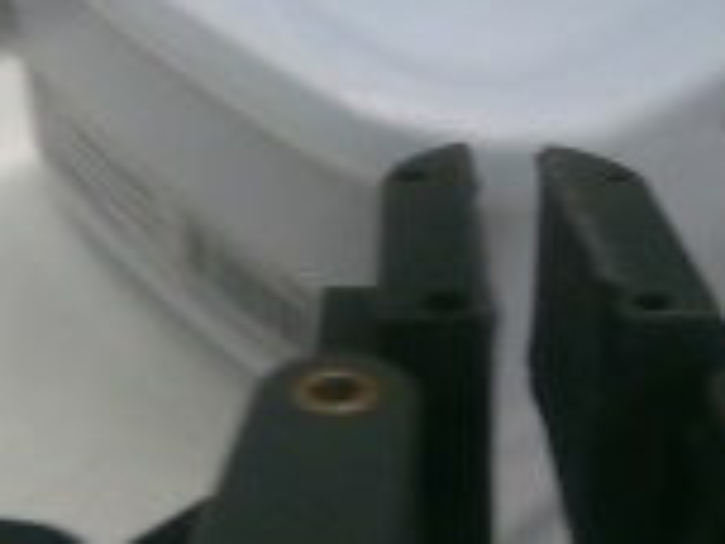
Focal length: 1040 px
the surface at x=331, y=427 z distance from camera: 6.8 cm
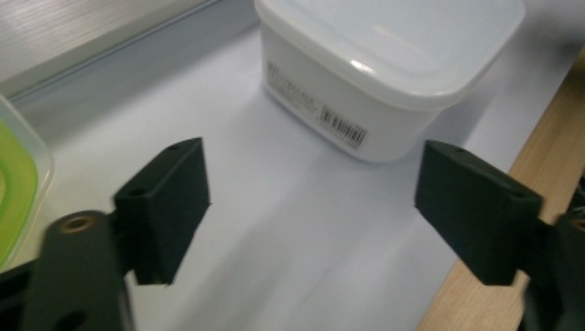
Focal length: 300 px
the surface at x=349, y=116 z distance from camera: 15.1 cm
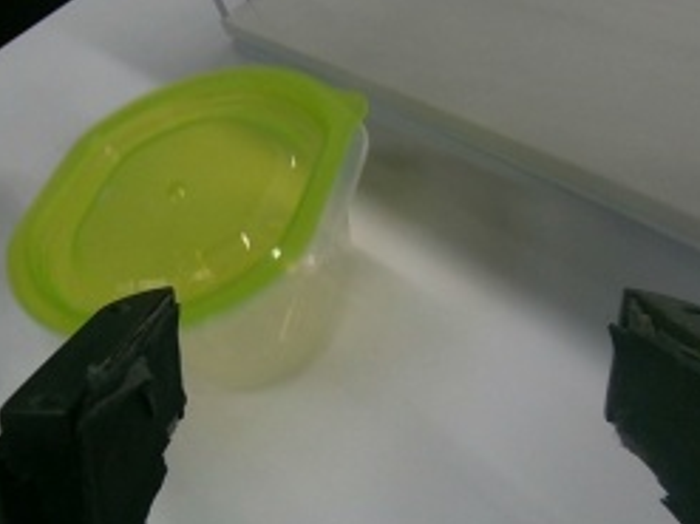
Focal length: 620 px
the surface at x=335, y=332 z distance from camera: 20.8 cm
